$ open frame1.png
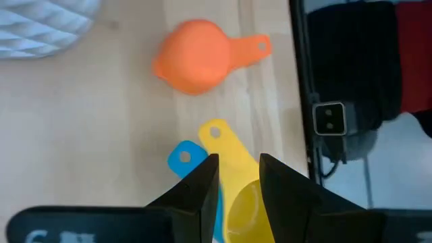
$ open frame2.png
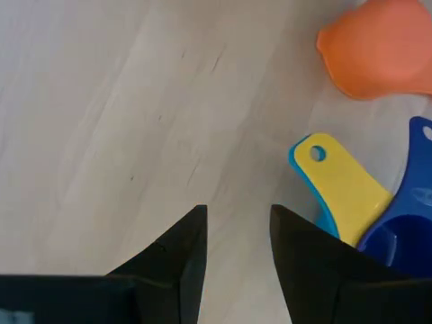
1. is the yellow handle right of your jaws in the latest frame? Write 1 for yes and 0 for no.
1
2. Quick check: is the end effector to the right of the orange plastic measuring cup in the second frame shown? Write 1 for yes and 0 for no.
0
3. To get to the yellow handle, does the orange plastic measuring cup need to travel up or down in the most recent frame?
down
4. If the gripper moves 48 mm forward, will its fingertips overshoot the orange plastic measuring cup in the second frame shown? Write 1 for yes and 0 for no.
0
